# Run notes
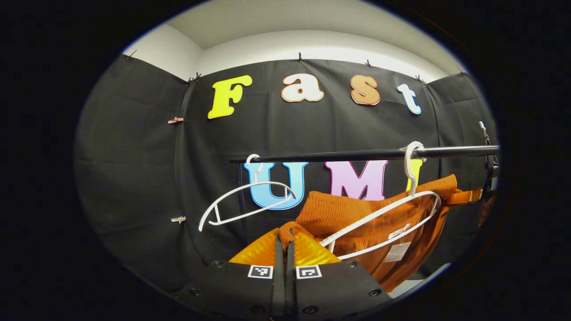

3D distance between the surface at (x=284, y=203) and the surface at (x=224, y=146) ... 48.8 cm
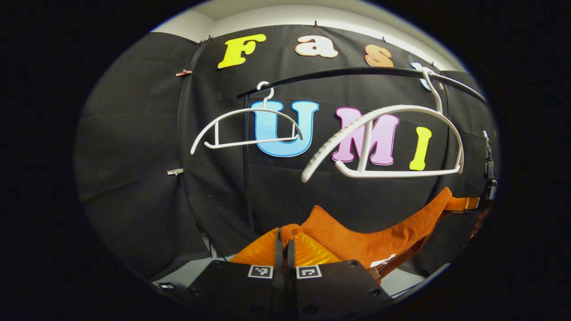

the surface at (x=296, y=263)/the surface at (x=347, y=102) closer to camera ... the surface at (x=296, y=263)
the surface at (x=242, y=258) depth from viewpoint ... 7.7 cm
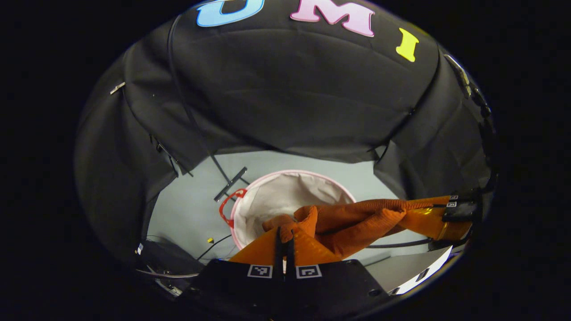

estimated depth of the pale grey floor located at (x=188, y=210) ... 83.3 cm
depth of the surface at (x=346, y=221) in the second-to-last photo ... 73.9 cm
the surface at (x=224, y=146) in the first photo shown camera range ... 74.9 cm
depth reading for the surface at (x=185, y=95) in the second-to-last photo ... 63.1 cm
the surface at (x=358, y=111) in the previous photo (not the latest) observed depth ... 59.5 cm
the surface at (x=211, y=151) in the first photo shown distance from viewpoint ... 75.4 cm
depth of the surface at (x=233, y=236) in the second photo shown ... 95.0 cm
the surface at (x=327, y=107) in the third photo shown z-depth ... 62.0 cm
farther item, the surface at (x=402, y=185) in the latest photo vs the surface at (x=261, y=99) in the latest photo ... the surface at (x=402, y=185) in the latest photo
